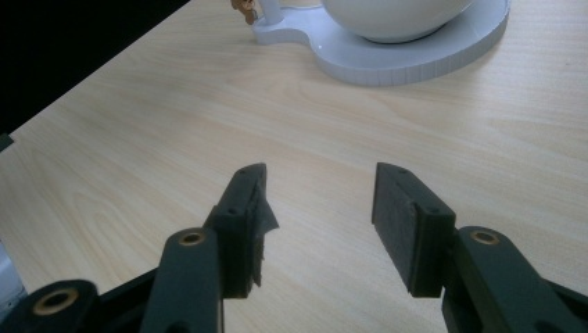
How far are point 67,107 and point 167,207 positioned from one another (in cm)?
30.0

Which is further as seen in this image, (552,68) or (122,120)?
(122,120)

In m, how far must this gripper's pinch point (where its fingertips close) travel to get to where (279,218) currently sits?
0.087

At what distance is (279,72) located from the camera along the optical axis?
11.83 inches

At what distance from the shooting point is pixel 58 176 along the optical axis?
30.4 centimetres

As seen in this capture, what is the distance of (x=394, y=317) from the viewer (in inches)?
5.51

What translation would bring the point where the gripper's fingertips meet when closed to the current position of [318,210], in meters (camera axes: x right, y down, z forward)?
(0.007, 0.021, 0.076)

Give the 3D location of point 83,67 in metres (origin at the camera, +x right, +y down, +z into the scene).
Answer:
(-0.333, -0.158, 0.476)

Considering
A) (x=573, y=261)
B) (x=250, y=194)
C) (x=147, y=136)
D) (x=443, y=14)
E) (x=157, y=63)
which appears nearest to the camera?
(x=250, y=194)

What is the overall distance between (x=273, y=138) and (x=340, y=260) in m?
0.115

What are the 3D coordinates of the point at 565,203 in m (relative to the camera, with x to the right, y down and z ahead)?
(0.134, 0.018, 0.148)

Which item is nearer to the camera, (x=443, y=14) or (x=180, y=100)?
(x=443, y=14)

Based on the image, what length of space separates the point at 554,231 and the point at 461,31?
0.538 ft

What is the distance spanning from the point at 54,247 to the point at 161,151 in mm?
112

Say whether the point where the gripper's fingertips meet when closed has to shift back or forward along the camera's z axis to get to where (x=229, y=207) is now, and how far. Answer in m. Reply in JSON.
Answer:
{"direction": "back", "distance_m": 0.037}

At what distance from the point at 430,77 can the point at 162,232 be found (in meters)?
0.230

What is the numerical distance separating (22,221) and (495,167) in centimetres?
38.2

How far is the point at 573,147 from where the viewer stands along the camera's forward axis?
0.164m

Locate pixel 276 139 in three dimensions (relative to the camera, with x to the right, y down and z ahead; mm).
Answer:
(-13, -21, 240)

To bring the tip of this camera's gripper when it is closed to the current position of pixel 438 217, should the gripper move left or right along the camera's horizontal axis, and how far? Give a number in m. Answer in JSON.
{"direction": "right", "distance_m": 0.025}

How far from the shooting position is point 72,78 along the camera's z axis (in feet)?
1.538

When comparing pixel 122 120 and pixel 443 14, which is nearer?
pixel 443 14

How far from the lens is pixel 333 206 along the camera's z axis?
0.187 meters

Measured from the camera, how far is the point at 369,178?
0.192m

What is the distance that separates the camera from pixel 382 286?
0.491ft

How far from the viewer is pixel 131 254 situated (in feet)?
0.694

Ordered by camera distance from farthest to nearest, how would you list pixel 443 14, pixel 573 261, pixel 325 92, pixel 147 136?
pixel 147 136, pixel 325 92, pixel 443 14, pixel 573 261
